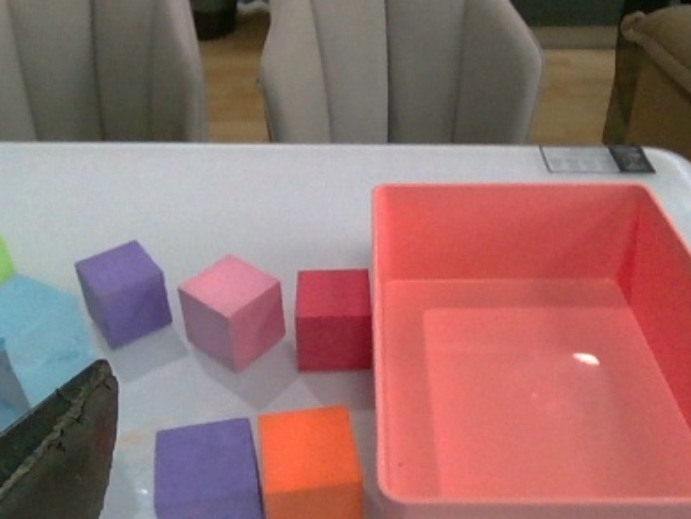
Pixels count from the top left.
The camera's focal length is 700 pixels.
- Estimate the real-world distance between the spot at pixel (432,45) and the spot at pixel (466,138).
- My estimate is 16cm.
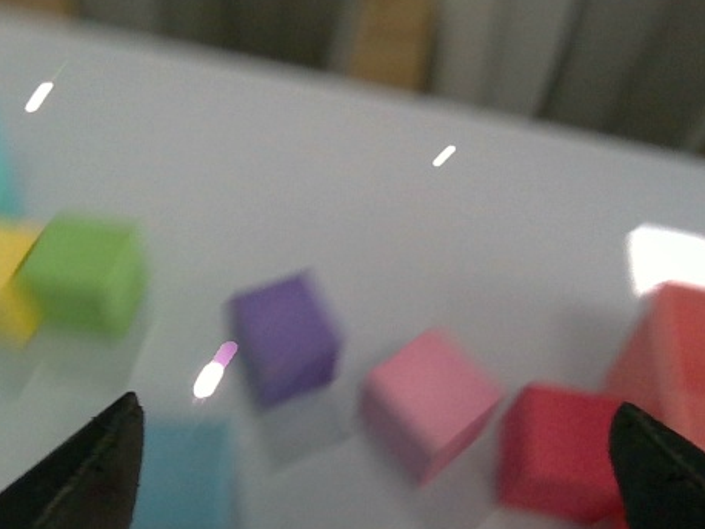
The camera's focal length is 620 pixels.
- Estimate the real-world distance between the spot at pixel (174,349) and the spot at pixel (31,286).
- My estimate is 11cm.
